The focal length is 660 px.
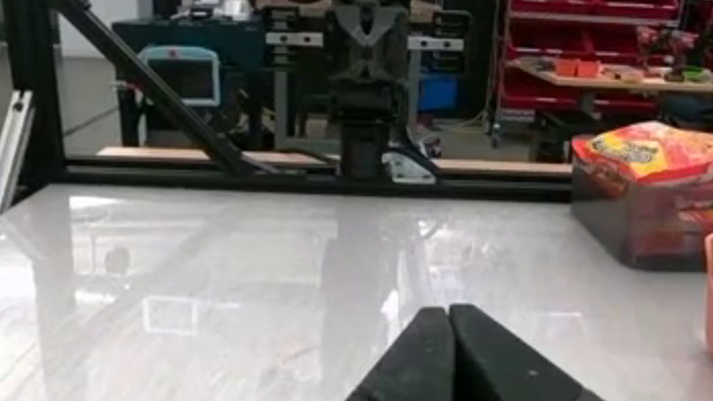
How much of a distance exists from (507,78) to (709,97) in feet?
4.26

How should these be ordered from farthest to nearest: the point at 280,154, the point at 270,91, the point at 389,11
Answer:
the point at 270,91, the point at 280,154, the point at 389,11

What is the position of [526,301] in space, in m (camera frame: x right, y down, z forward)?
(0.133, 0.080, 0.513)

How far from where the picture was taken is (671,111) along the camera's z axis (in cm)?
307.2

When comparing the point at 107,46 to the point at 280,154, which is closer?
the point at 107,46

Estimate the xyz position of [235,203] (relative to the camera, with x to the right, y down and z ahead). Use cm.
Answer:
(-12.6, 0.4, 70.3)

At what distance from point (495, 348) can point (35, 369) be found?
389mm

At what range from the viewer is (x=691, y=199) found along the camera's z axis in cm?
55.6

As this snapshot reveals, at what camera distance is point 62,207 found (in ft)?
2.21

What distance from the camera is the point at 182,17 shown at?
277.0 cm

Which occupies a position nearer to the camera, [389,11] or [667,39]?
[389,11]

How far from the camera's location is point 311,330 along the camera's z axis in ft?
1.51

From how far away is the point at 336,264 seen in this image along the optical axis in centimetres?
56.4

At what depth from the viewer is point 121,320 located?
1.516ft

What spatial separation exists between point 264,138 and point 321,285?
253.9cm

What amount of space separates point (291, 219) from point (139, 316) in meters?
0.23

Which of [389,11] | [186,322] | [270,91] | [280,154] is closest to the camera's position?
[186,322]

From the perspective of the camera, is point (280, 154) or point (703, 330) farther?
point (280, 154)

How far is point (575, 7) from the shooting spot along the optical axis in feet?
12.81

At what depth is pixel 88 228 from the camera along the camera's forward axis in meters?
0.62

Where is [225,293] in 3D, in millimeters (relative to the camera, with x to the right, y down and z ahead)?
(-99, 71, 506)

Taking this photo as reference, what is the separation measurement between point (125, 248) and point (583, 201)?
0.45m

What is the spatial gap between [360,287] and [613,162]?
26.4 centimetres
